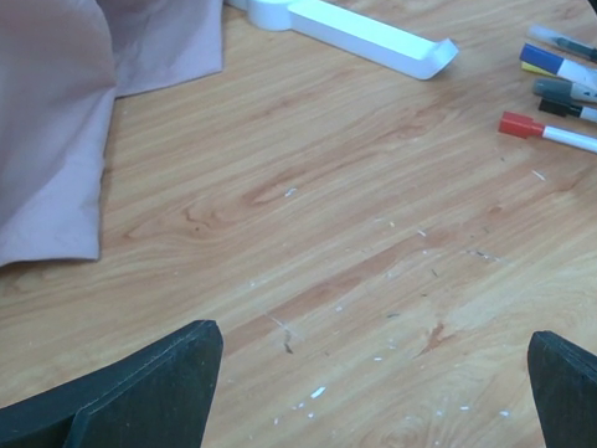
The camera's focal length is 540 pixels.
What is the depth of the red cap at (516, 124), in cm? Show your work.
True size ~ 3.2 cm
Edge pixels: (500, 121), (541, 131)
Apparent size = sqrt((541 - 500)**2 + (131 - 121)**2) = 42 px
Distance from the camera = focal length * true size / apparent size = 540 * 3.2 / 42 = 41.1 cm
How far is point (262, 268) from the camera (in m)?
0.337
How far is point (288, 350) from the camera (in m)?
0.304
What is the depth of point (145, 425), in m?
0.103
